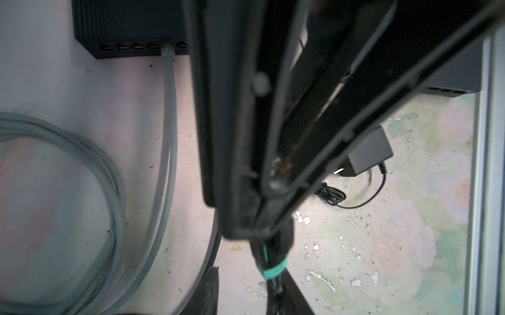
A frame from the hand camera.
Does the black switch at <128, 24> lie left or right of the jaws?
1) left
2) right
=> 1
